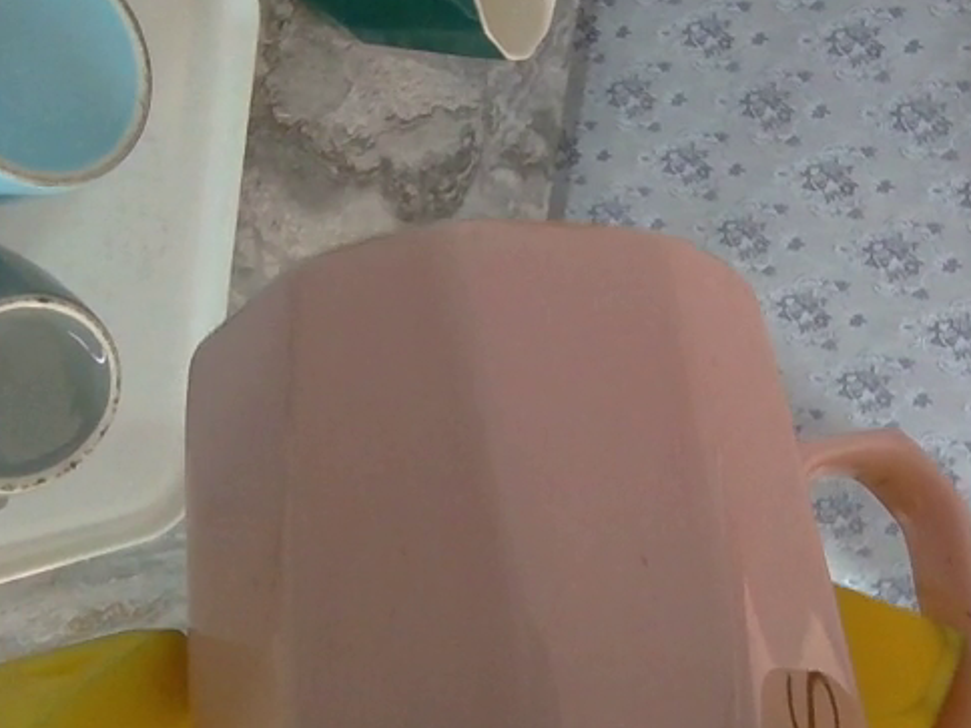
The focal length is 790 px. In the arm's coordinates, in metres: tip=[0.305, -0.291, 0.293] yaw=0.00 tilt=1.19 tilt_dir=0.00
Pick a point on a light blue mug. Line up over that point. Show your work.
Light blue mug: at (27, 59)
Going straight down, the gripper lands: left of the image
Gap right in the image: about 0.070 m
Gap up in the image: about 0.062 m
Image right, in the arm's axes = (cos(yaw), sin(yaw)) = (cos(0.00), sin(0.00)) = (1.000, 0.000)
Image up, in the arm's axes = (-sin(yaw), cos(yaw)) = (0.000, 1.000)
Move = gap right * image right + gap up * image up = 0.070 * (1.000, 0.000) + 0.062 * (0.000, 1.000) = (0.070, 0.062) m
New position = tip + move = (0.305, -0.291) + (0.070, 0.062) = (0.375, -0.229) m
Distance to move = sqrt(0.070^2 + 0.062^2) = 0.094 m
Already lined up (within 0.02 m)? 0.094 >= 0.02, so no
